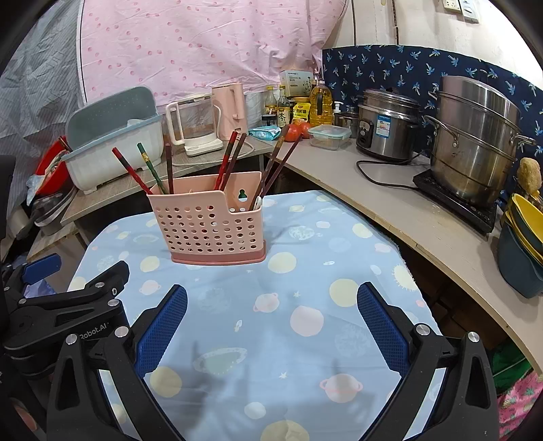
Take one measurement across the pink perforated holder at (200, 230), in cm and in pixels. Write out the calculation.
Physical size ≈ 16.1 cm
Opposite edges: (203, 175), (210, 265)
Size in pixels = √((210 - 203)² + (265 - 175)²) = 90 px
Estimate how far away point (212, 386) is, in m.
0.20
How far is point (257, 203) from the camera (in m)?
0.33
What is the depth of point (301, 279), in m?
0.34
